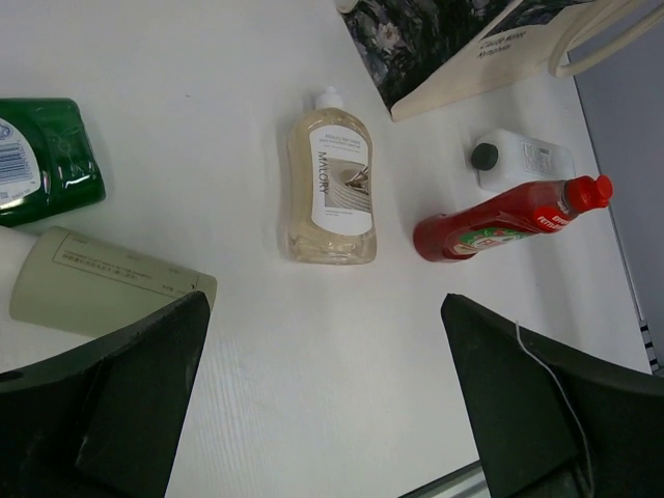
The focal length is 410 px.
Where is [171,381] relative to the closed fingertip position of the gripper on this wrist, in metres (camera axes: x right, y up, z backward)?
(-0.044, -0.017, 0.035)

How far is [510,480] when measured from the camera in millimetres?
97

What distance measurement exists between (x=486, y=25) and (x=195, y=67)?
0.283 metres

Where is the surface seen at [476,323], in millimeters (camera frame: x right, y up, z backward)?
(42, -21, -119)

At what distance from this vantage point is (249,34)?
0.438m

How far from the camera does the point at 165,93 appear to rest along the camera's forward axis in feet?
1.252

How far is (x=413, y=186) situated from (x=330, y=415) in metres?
0.285

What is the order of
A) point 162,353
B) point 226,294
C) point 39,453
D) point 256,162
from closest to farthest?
point 39,453 < point 162,353 < point 226,294 < point 256,162

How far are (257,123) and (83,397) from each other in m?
0.384

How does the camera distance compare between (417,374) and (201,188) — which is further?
(417,374)

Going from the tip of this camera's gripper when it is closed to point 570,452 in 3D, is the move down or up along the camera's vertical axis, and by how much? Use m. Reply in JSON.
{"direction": "down", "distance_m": 0.018}

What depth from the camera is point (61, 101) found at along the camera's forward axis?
298 millimetres

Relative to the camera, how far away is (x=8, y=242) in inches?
10.27

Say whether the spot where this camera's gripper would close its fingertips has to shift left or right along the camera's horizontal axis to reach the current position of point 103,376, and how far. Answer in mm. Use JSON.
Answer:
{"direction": "left", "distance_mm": 44}

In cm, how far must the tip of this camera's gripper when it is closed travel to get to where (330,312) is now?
27.1

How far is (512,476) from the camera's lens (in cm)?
9.7

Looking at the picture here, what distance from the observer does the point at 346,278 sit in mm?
433

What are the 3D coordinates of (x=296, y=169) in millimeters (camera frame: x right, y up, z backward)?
(-38, 83, -406)

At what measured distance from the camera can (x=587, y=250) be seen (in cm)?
65.6

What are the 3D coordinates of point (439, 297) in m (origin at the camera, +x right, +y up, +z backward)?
(0.128, -0.054, -0.488)

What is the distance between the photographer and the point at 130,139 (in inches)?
14.10

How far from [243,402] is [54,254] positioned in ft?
0.633

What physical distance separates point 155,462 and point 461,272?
0.461m

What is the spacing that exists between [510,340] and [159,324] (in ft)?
0.299

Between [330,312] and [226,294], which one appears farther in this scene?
[330,312]

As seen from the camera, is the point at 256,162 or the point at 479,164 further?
the point at 479,164

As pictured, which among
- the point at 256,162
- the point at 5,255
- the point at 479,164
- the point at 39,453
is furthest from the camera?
the point at 479,164
